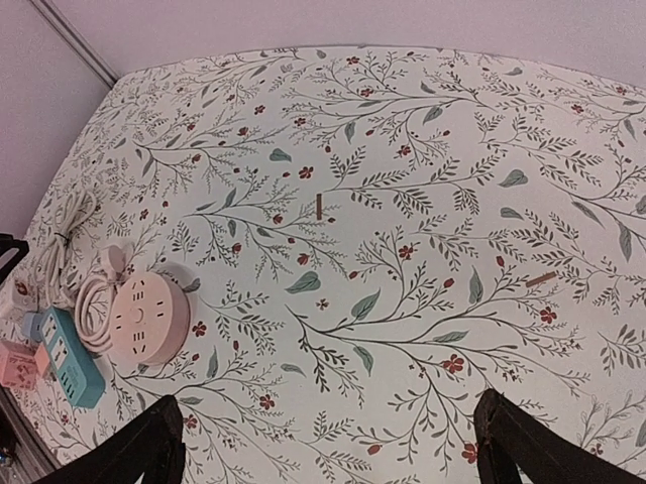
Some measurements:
**Question:** Suppose you stand behind the camera facing the same way. Which shoulder, right or left, is the blue power strip near <79, 377> farther from?
A. right
B. left
**Answer:** A.

**Question:** Say the blue power strip near <79, 377> is blown leftward. Does it drift toward the middle or the edge of the image?
A. the edge
B. the middle
**Answer:** A.

**Question:** Scanning the gripper right-to-left across the camera view, does it line up with the round pink power strip near <151, 310> before or after crossing where it is now?
A. before
B. after
**Answer:** B.

